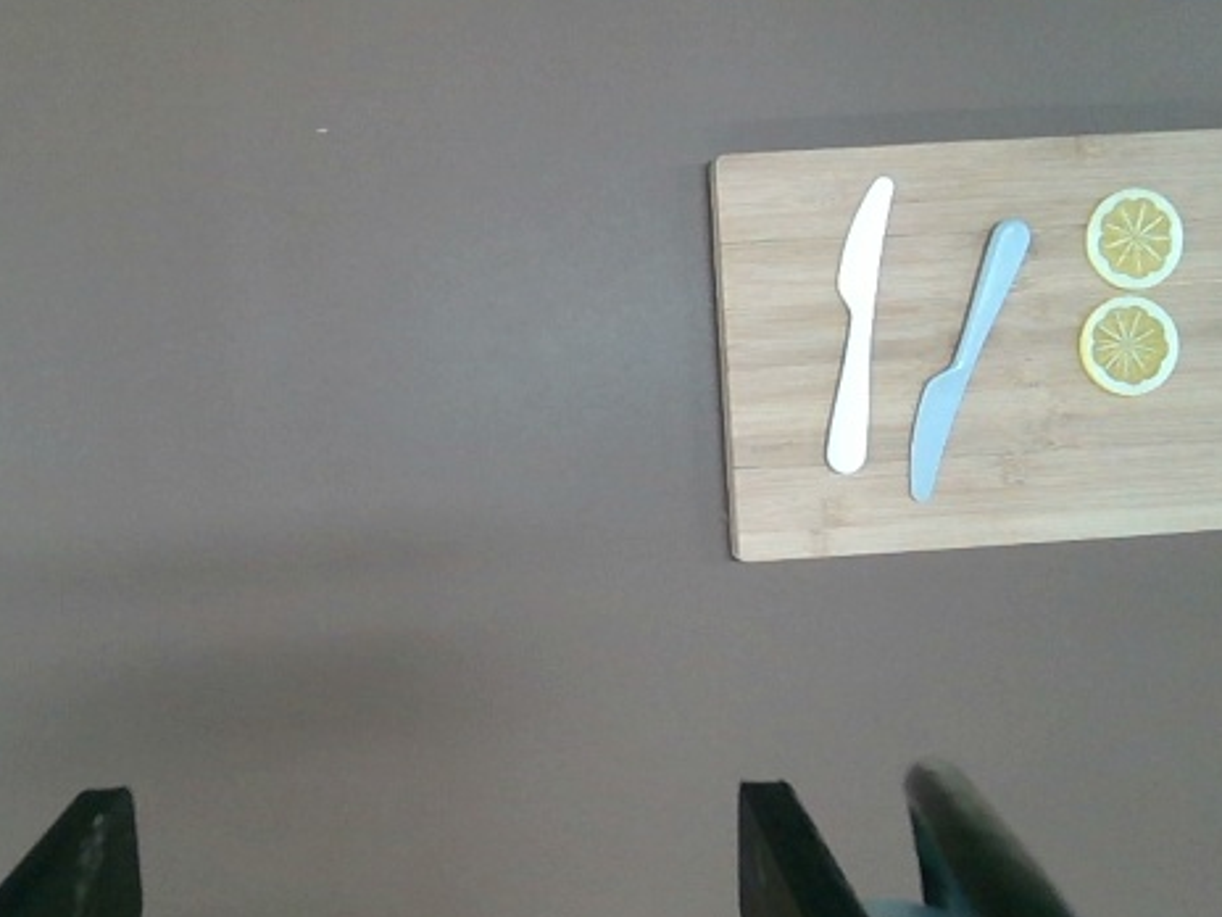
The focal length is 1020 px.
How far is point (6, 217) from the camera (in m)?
0.60
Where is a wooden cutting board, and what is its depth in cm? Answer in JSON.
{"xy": [1052, 457], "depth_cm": 59.8}
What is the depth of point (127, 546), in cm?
60.0
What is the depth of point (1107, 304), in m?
0.60
